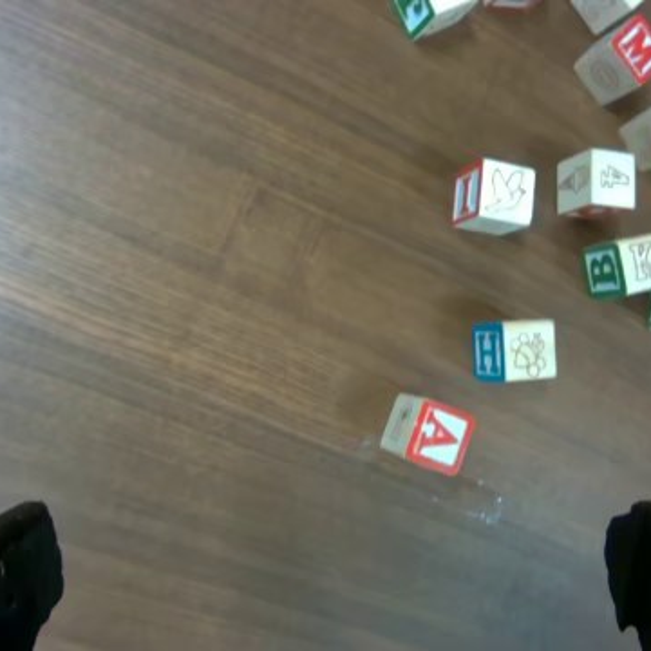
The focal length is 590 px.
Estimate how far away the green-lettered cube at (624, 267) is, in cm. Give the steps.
Real size ≈ 3.0 cm
Edge pixels: (618, 239), (630, 294)
Size in pixels = sqrt((630 - 618)^2 + (294 - 239)^2) = 56 px
Depth = focal length * real size / size in pixels = 590 * 3.0 / 56 = 31.6 cm
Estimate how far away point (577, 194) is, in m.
0.317
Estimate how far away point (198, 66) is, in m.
0.276
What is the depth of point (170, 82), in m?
0.272
